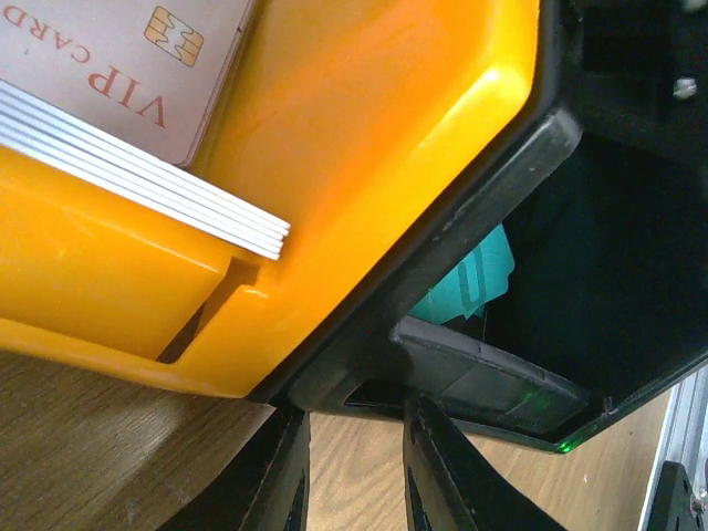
[INFO] depth reading for point (614, 168) (centimeters): 13.0
[INFO] depth reading for point (339, 289) (centimeters): 6.4
[INFO] depth reading for point (537, 42) (centimeters): 5.2
